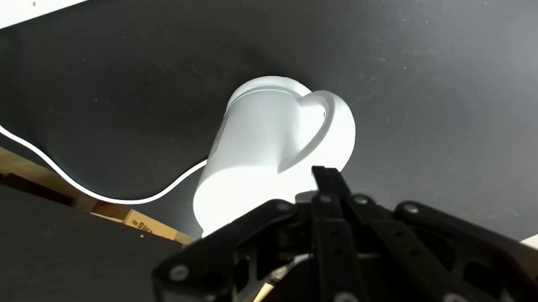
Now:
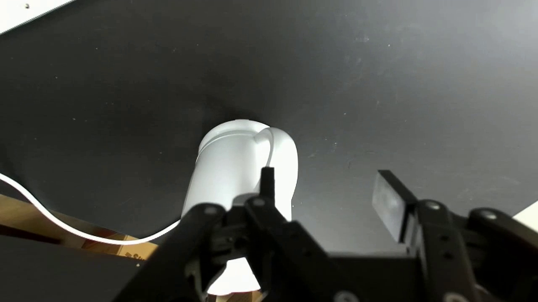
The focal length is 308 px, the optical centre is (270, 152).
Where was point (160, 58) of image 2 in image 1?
[182, 54]
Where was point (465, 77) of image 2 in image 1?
[478, 107]
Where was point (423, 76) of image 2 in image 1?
[436, 101]
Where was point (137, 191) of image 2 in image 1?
[148, 173]
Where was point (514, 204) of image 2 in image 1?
[514, 232]
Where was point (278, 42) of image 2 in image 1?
[295, 52]
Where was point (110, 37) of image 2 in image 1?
[137, 30]
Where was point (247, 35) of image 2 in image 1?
[266, 42]
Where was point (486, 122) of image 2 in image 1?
[493, 152]
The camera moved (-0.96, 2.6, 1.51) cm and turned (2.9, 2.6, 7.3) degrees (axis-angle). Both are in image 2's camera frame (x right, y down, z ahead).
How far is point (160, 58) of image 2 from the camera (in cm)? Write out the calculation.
Same point in image 1: (182, 54)
Lens distortion: small
Without the rotation = (182, 54) rotated by (-2.9, -2.6, -7.3) degrees = (157, 82)
Disparity in y = 82 - 58 = 24 px
Pixels from centre = 82 - 152 = -70 px
Depth = (focal length × move down - pixels from centre × move ahead) / disparity = (308 × 2.6 - (-70) × 1.51) / 24 = (800.8 - (-105.7)) / 24 = 906.5 / 24 = 37.8 cm
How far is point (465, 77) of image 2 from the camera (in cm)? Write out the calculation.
Same point in image 1: (478, 107)
Lens distortion: small
Without the rotation = (478, 107) rotated by (-2.9, -2.6, -7.3) degrees = (451, 100)
Disparity in y = 100 - 77 = 23 px
Pixels from centre = 100 - 152 = -52 px
Depth = (focal length × move down - pixels from centre × move ahead) / disparity = (308 × 2.6 - (-52) × 1.51) / 23 = (800.8 - (-78.52)) / 23 = 879.32 / 23 = 38.2 cm
